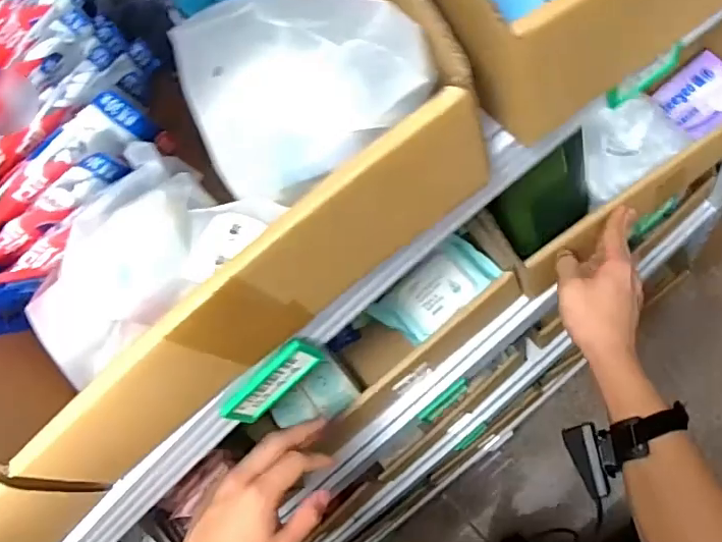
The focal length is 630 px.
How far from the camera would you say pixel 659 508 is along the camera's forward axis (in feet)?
1.388

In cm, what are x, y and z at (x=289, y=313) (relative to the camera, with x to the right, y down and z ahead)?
(-3.9, 2.2, 33.6)

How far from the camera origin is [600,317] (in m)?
0.513

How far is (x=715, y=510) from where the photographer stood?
1.293ft

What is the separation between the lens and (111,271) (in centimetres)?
30.7

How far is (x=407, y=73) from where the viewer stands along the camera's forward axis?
0.248 m

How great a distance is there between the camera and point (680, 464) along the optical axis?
42.9cm

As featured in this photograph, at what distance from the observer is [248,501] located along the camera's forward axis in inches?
17.23

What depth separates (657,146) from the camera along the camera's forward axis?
0.615 m

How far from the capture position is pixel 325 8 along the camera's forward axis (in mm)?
263
